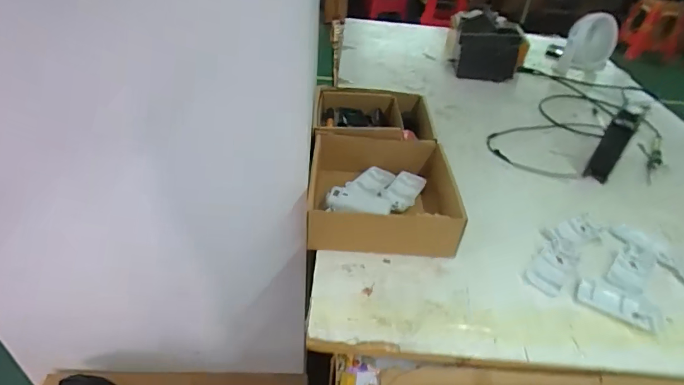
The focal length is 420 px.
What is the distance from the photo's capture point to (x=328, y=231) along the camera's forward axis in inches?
21.57

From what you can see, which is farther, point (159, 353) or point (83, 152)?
point (159, 353)

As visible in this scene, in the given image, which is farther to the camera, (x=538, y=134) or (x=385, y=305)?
(x=538, y=134)

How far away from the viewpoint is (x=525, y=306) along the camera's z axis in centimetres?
51.8

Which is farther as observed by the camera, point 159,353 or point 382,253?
point 159,353

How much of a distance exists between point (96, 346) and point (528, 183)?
0.828 meters

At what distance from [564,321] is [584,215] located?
8.71 inches

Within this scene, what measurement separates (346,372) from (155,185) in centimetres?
35.2

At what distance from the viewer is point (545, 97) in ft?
3.332

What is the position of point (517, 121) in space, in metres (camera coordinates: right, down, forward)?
(0.363, -0.147, 0.873)

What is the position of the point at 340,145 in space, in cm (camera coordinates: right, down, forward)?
(-0.3, -7.5, 68.3)

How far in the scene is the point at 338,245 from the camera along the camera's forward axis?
1.842 feet

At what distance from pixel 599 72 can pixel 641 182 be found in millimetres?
578

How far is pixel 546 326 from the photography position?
0.494 m

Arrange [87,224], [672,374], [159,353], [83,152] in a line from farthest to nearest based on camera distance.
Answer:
1. [159,353]
2. [87,224]
3. [83,152]
4. [672,374]

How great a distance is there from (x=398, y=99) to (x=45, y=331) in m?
0.757

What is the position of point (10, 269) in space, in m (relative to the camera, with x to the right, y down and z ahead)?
(-0.518, 0.120, 0.661)

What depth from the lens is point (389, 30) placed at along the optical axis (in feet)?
3.959

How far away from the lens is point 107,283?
0.696 meters

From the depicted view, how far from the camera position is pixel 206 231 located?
0.647 metres

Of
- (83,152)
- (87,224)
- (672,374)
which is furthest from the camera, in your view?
(87,224)

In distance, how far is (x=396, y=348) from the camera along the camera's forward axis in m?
0.467

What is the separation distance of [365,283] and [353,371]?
107 millimetres
